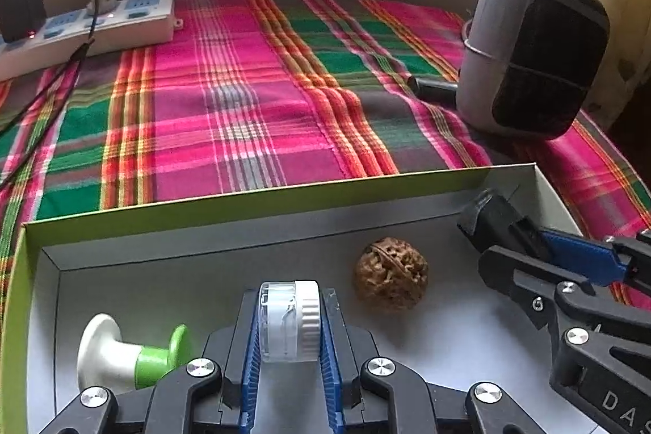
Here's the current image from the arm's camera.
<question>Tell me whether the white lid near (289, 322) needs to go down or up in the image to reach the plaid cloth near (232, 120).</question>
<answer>Up</answer>
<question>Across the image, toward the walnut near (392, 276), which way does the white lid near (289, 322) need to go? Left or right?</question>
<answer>Right</answer>
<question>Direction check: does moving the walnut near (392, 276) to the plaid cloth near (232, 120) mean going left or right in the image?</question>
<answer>Left</answer>
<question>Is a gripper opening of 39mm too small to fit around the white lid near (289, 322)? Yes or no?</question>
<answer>No</answer>
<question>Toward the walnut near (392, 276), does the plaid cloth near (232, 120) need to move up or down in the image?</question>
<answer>Down</answer>
